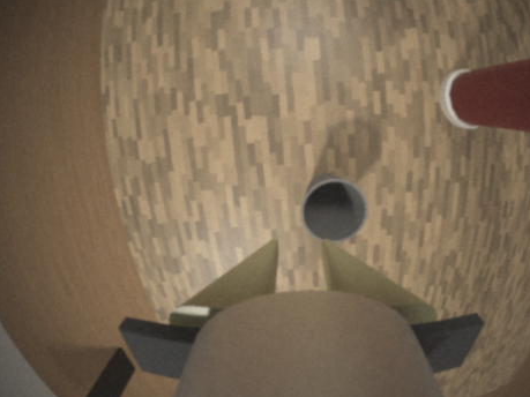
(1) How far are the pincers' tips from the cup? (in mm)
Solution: 232
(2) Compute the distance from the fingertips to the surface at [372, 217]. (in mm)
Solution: 268
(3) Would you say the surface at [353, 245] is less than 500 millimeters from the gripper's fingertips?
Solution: Yes
